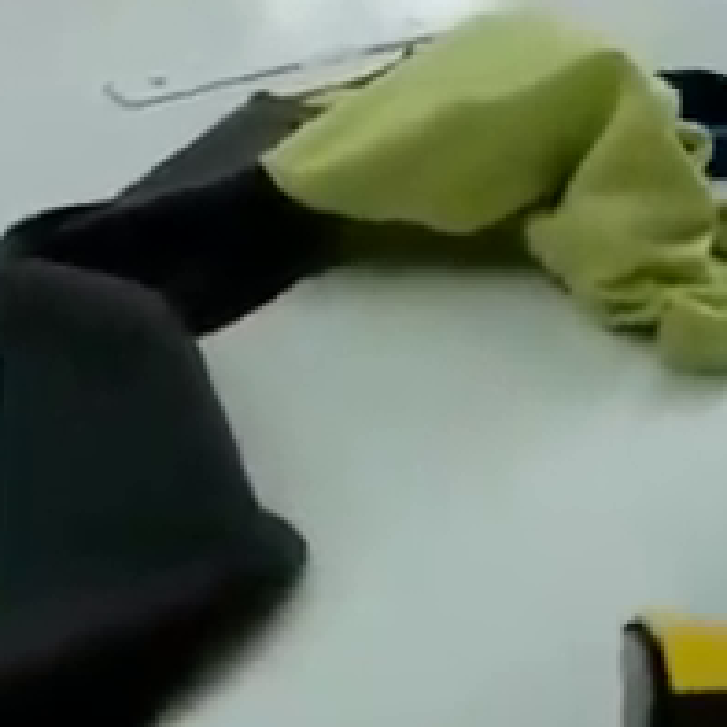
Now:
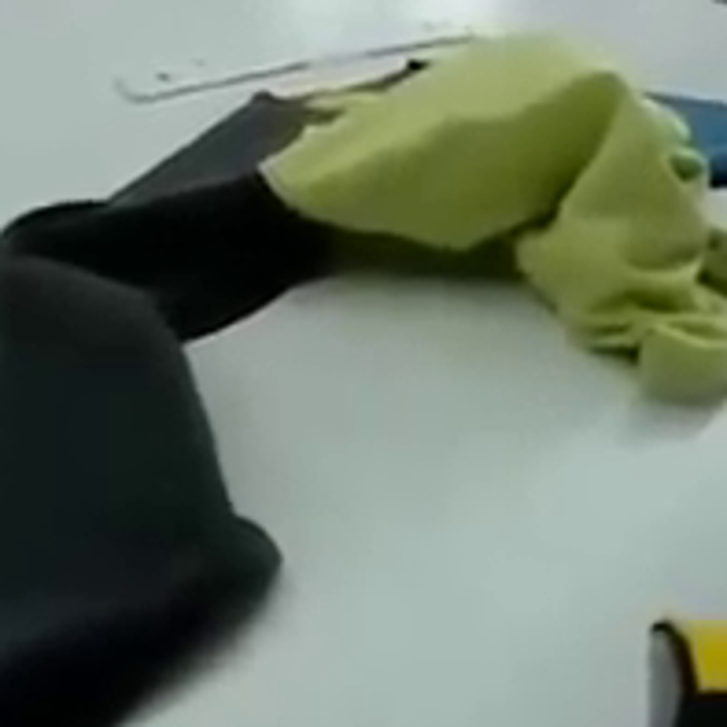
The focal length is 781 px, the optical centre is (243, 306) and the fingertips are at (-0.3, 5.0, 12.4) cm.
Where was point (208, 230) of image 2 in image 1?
[213, 225]
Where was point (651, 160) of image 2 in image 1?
[658, 135]
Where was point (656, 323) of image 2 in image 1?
[673, 295]
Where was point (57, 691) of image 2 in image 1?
[84, 692]
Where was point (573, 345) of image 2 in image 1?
[589, 323]
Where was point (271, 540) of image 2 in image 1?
[296, 533]
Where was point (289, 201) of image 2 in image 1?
[293, 192]
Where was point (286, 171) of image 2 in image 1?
[288, 162]
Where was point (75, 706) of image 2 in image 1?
[107, 707]
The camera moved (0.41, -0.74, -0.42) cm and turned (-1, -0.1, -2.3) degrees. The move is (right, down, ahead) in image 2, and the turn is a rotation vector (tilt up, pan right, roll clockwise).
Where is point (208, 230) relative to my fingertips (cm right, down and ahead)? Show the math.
Match in image 1: (213, 225)
Lens distortion: small
Without the rotation = (213, 225) rotated by (1, 0.1, 2.3) degrees = (218, 210)
Parallax in y = 210 - 230 = -20 px
Pixels from centre = 210 - 306 = -96 px
Depth = (focal length * move down - pixels from centre * move ahead) / parallax = (781 * (-0.74) - (-96) * (-0.42)) / (-20) = (-577.94 - 40.32) / (-20) = -618.26 / (-20) = 30.9 cm
Right of the camera = (x - centre x) * depth / focal length = (208 - 243) * 30.9 / 781 = -1.4 cm
Down from the camera = (y - centre y) * depth / focal length = (230 - 306) * 30.9 / 781 = -3.0 cm
Offset = (right, down, depth) - fingertips = (-1.4, -3.0, 30.9) - (-0.3, 5.0, 12.4) = (-1.1, -8.0, 18.5) cm
Between the fingers? no
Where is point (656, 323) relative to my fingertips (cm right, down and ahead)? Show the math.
Match in image 1: (673, 295)
Lens distortion: noticeable, but triangulation still works here
Without the rotation = (673, 295) rotated by (1, 0.1, 2.3) degrees = (675, 299)
Parallax in y = 299 - 323 = -24 px
Pixels from centre = 299 - 306 = -7 px
Depth = (focal length * move down - pixels from centre * move ahead) / parallax = (781 * (-0.74) - (-7) * (-0.42)) / (-24) = (-577.94 - 2.94) / (-24) = -580.88 / (-24) = 24.2 cm
Right of the camera ≈ 14.2 cm
Down from the camera ≈ 0.6 cm
Offset = (right, down, depth) - fingertips = (14.2, 0.6, 24.2) - (-0.3, 5.0, 12.4) = (14.5, -4.4, 11.8) cm
Between the fingers? no
